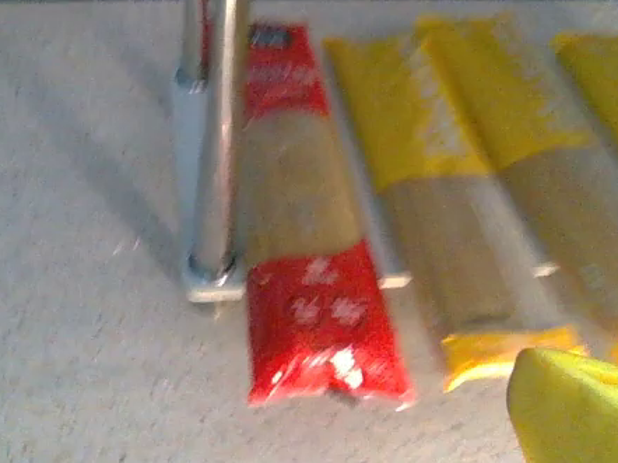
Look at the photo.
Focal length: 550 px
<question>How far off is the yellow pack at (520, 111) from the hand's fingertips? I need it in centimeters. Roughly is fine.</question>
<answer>Roughly 37 centimeters.</answer>
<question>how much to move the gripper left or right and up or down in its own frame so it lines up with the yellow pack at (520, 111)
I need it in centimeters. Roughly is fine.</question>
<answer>Right by 20 centimeters and down by 6 centimeters.</answer>
